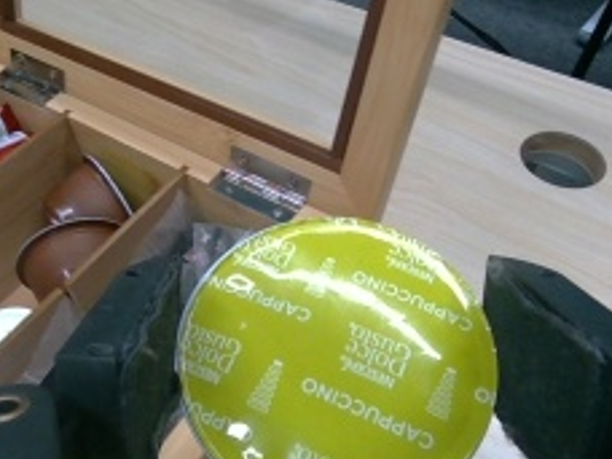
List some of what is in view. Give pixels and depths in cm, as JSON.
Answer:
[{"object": "capsule", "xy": [336, 366], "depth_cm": 8.3}]

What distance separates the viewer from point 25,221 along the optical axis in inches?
10.41

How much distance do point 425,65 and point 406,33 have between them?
0.013 meters

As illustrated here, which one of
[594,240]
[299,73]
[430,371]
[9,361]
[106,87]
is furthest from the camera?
[594,240]

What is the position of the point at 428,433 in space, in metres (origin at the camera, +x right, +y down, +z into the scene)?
(0.017, 0.029, 0.081)

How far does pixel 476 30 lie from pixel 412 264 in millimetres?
1606

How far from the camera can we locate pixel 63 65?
27.1cm

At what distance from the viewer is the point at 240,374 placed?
8.5 cm

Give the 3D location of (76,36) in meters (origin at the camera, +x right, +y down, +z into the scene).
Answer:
(-0.106, -0.089, 0.269)

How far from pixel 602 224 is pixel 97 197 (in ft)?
0.867

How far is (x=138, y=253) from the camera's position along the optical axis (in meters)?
0.230

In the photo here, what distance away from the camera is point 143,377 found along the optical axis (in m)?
0.073

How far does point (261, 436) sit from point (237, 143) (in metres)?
0.170

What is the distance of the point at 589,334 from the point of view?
73mm

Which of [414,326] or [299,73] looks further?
[299,73]

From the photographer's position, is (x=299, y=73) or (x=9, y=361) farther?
(x=299, y=73)

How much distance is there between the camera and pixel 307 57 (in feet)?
0.736

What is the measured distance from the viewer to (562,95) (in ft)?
1.311
